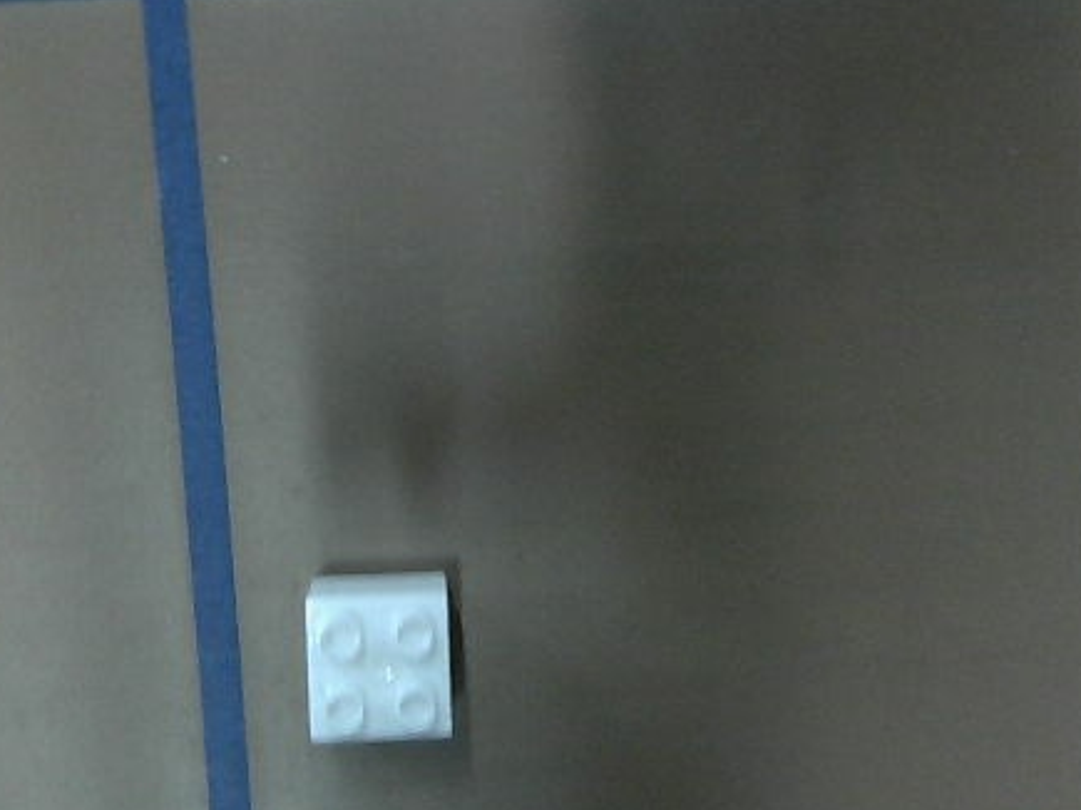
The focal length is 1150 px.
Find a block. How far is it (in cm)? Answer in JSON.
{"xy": [378, 684], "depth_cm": 26.1}
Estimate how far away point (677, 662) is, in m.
0.28
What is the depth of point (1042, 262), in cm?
27.1
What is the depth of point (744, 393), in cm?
27.3
